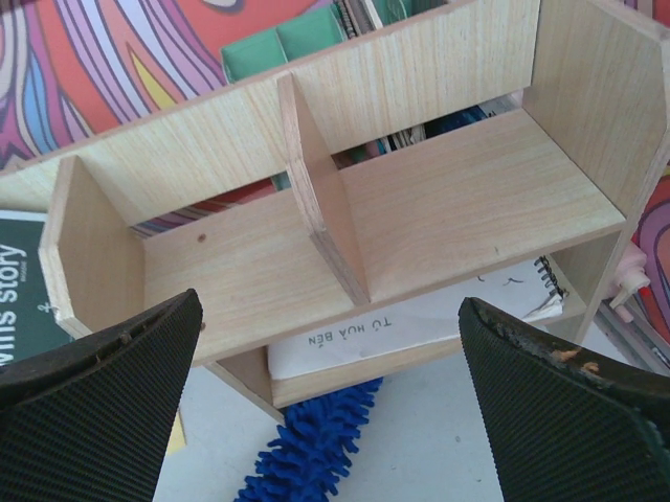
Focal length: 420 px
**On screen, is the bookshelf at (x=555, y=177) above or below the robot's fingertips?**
above

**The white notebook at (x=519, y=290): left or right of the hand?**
right

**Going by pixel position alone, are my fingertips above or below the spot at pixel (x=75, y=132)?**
below

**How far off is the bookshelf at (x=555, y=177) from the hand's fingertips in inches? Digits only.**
9.9

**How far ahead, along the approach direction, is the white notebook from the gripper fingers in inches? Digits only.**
5.6

